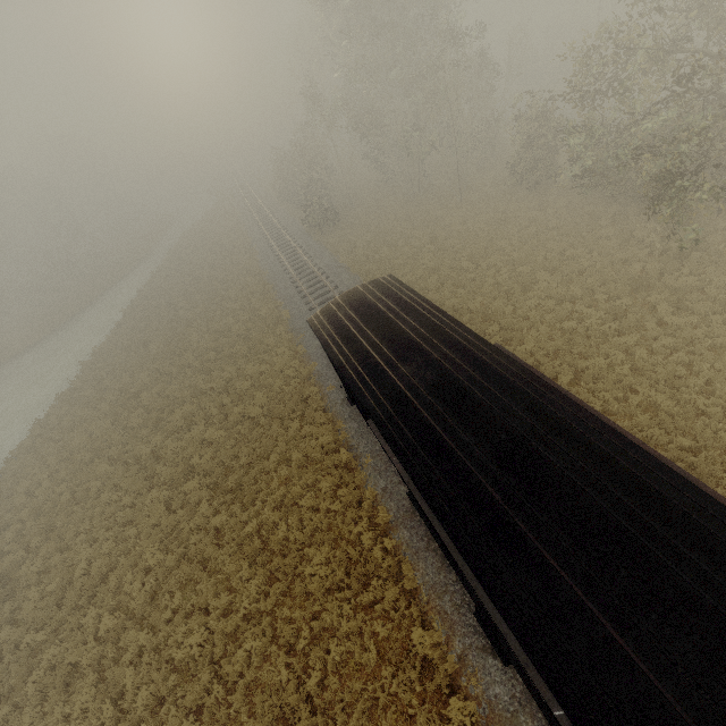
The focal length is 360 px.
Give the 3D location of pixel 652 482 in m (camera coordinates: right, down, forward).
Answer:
(4.37, 1.81, 5.48)

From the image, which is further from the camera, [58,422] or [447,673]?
[58,422]

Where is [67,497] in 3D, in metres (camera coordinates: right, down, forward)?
(-14.91, 6.78, 18.31)

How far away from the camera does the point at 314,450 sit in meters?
15.0

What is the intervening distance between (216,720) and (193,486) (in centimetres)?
809

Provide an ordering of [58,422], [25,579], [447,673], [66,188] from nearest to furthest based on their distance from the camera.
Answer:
[447,673]
[25,579]
[58,422]
[66,188]

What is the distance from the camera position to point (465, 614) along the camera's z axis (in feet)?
30.4

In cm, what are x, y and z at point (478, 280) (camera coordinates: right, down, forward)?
(617, -441, 1945)

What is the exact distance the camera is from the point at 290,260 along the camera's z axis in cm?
3027

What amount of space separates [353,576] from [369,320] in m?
7.73

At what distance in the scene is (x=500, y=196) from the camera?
26.9 meters

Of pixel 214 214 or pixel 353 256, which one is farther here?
pixel 214 214

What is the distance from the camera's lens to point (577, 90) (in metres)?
17.2

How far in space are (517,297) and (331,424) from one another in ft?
36.0

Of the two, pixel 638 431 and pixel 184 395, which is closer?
pixel 638 431

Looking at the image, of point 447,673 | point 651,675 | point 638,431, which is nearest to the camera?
point 651,675

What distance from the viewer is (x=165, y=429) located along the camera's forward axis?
19656 millimetres

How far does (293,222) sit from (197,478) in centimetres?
2978

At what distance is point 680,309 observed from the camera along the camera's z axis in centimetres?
1447
